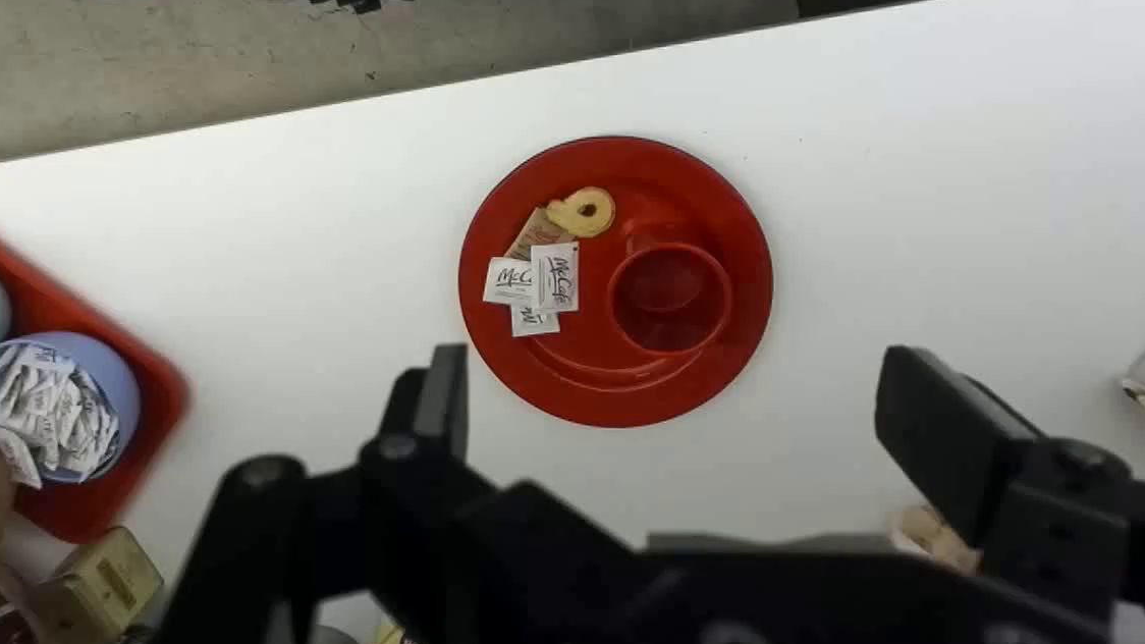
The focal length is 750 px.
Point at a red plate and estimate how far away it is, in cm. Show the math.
Location: (614, 408)
Edges: (458, 282), (772, 282)
Apparent span = 772 − 458 = 314 px
Physical span ≈ 26.4 cm
Distance = focal length × physical span ÷ apparent span = 750 × 26.4 ÷ 314 = 63.1 cm
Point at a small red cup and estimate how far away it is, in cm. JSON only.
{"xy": [670, 299], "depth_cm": 62.9}
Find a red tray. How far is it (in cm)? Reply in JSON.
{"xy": [152, 394], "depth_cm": 73.9}
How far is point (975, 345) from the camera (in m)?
0.614
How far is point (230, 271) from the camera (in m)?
0.696
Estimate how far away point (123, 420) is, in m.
0.671
